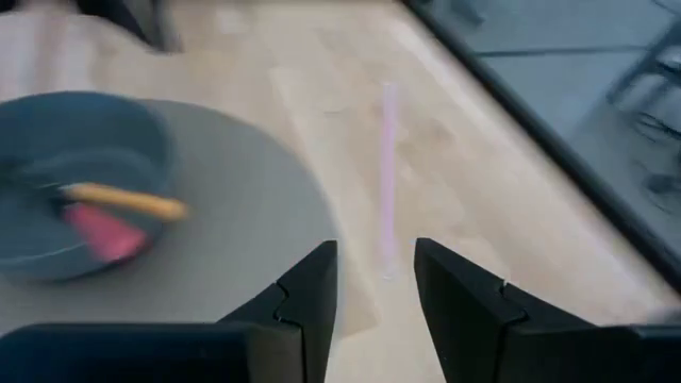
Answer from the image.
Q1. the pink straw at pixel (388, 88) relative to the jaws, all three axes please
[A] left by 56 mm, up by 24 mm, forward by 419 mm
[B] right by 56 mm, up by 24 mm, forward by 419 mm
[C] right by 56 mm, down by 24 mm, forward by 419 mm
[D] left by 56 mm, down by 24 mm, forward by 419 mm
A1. [B] right by 56 mm, up by 24 mm, forward by 419 mm

